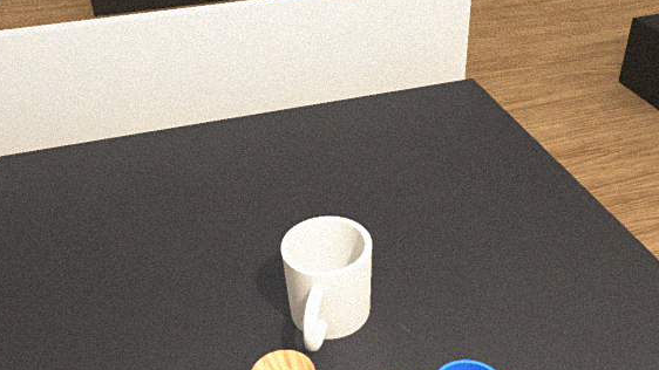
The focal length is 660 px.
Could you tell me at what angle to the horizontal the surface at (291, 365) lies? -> approximately 0 degrees
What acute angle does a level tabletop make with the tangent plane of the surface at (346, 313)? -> approximately 88 degrees
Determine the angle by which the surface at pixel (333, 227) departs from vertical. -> approximately 1 degree
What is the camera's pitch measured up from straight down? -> approximately 54 degrees
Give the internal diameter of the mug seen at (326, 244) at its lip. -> approximately 6.3 cm
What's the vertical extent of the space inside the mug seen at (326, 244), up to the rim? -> approximately 6.9 cm
